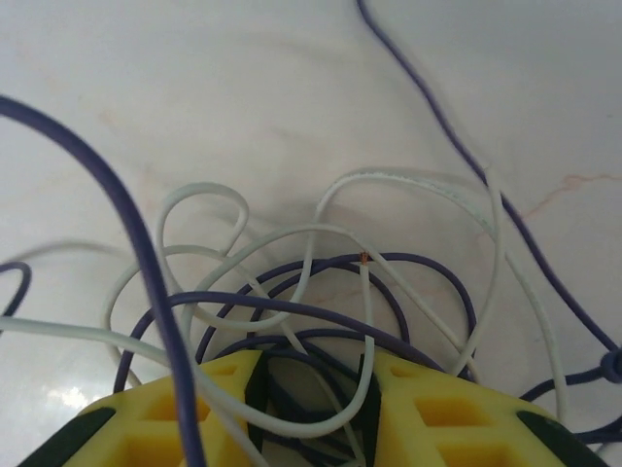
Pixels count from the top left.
With depth held fixed, what translation aligns the gripper with the small knot located at (612, 360) in inches? No need to be exact.
3 inches to the right; 0 inches up.
Estimate depth: the small knot located at (612, 360). (in inches) No need to be exact.
4 inches.
